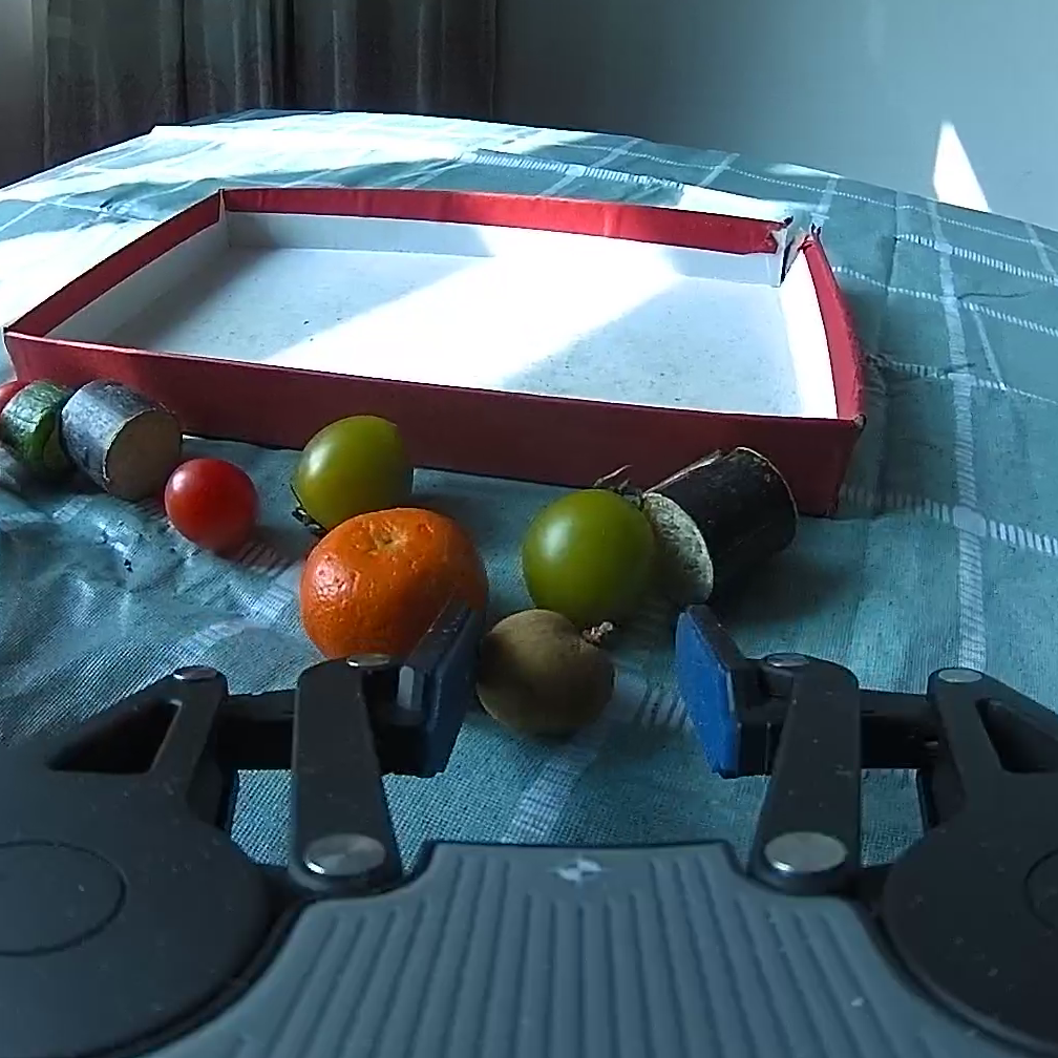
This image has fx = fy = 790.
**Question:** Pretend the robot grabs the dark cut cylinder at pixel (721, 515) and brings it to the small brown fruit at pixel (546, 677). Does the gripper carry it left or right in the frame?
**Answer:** Left

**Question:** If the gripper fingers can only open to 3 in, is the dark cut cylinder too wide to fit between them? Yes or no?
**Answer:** No

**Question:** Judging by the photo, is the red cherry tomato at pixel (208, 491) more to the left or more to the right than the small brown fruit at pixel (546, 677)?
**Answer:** Left

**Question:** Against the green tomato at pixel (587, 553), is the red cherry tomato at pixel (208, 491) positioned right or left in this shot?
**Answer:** Left

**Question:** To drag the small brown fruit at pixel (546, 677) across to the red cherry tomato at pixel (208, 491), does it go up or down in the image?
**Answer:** Up

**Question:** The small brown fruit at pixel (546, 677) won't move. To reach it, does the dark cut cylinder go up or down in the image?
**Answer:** Down

